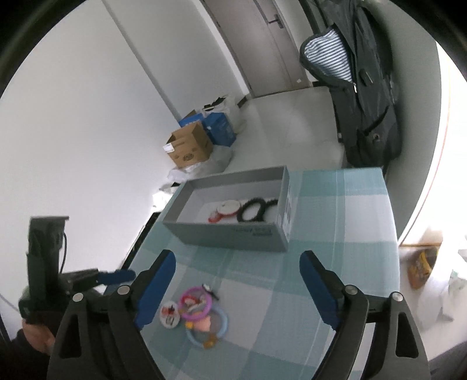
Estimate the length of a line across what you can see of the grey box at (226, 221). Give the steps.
Physical span ≈ 11.4 cm
Edge pixels: (226, 174), (226, 248)
Apparent span = 248 - 174 = 74 px
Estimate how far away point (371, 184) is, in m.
0.216
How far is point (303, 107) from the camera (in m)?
1.463
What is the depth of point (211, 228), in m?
0.221
